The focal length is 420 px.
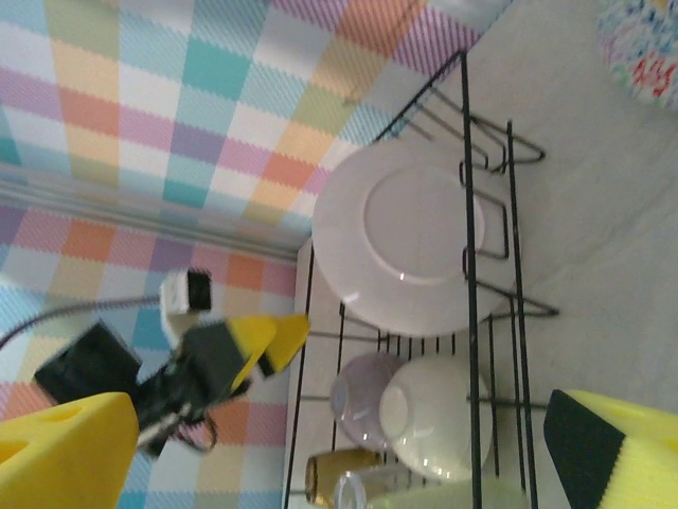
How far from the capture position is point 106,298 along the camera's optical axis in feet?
2.870

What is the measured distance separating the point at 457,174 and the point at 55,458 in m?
0.377

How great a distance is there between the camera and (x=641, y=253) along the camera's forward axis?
293 millimetres

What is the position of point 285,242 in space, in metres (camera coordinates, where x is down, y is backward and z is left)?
(-0.035, -1.070, 0.124)

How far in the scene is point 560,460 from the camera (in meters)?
0.088

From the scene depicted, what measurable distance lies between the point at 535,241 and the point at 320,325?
508mm

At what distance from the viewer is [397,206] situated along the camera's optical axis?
37.8 centimetres

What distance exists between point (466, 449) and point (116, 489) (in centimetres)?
31.6

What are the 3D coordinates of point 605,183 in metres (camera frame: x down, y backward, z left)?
(-0.057, -0.328, -0.216)

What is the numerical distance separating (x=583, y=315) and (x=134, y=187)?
0.858m

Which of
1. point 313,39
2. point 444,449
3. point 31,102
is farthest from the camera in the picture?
point 31,102

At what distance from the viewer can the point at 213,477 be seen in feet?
2.700

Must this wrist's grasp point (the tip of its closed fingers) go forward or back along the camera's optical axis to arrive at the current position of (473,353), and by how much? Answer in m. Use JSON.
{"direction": "forward", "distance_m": 0.171}

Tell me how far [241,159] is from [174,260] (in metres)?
0.329

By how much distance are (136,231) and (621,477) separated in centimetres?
102.8

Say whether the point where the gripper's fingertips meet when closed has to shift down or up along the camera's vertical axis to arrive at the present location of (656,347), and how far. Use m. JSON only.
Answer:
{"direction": "down", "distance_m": 0.025}

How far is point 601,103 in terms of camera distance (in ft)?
1.140

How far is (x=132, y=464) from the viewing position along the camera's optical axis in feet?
2.544

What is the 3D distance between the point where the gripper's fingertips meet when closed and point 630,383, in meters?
0.280

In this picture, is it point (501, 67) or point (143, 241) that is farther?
point (143, 241)

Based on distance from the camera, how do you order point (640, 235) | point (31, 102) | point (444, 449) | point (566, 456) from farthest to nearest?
1. point (31, 102)
2. point (444, 449)
3. point (640, 235)
4. point (566, 456)

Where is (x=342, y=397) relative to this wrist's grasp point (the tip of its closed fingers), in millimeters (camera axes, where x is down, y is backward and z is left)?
(123, -373, -8)

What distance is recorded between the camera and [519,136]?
1.399 feet

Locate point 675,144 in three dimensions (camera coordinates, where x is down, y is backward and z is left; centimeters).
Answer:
(-7.7, -28.7, -23.7)

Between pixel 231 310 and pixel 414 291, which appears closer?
pixel 414 291

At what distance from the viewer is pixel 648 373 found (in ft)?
0.895

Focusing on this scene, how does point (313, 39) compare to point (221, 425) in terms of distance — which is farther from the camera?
point (221, 425)
